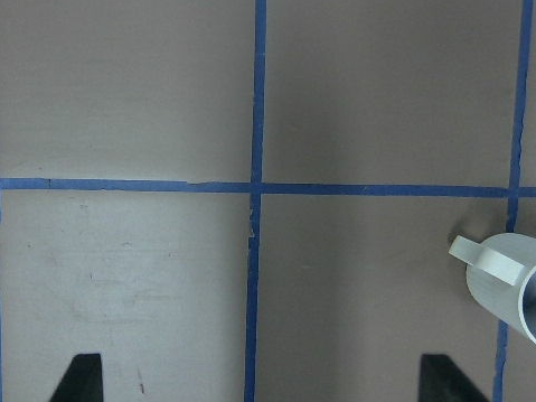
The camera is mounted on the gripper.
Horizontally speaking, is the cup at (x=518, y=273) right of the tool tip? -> Yes
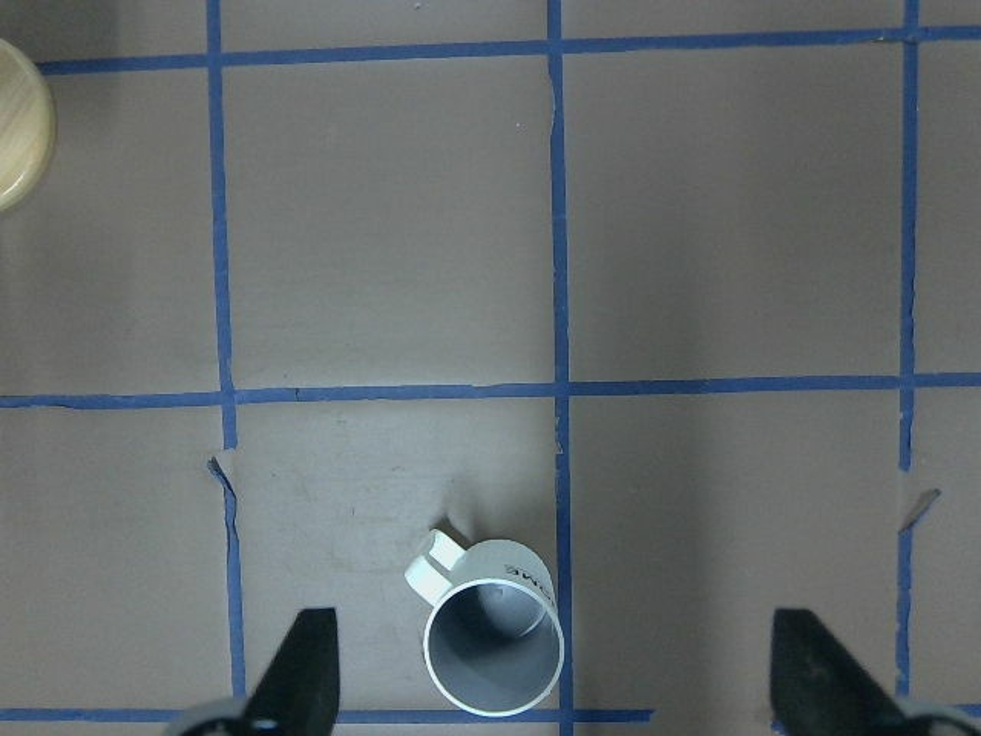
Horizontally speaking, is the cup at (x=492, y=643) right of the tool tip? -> No
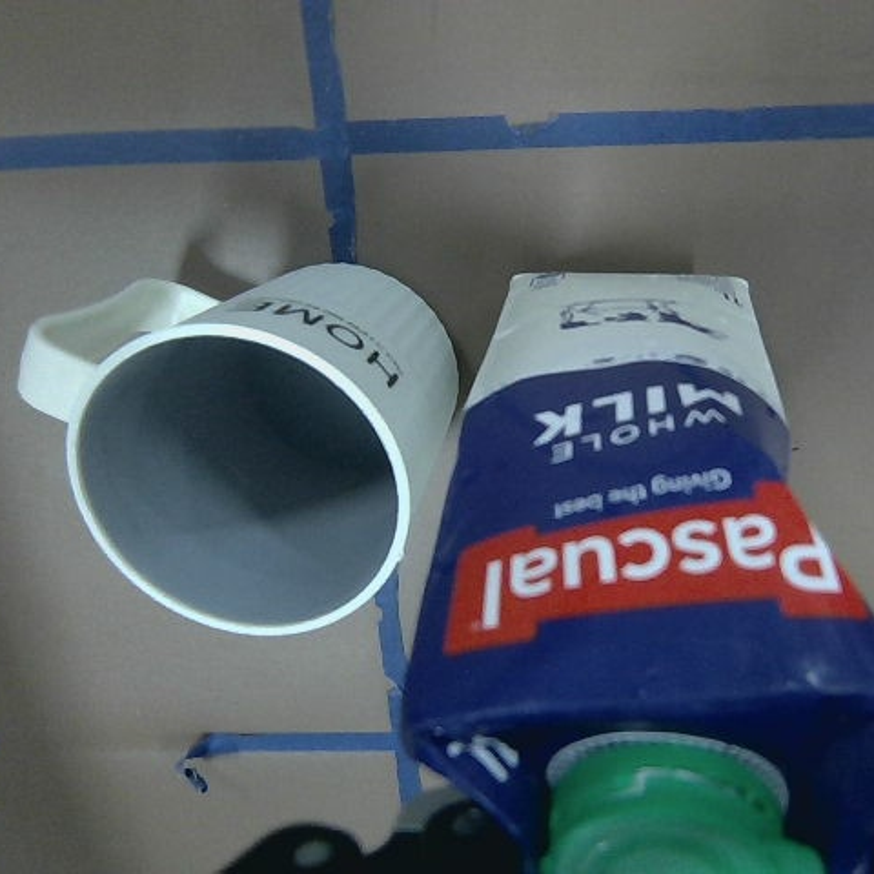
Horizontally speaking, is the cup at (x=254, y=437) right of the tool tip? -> No
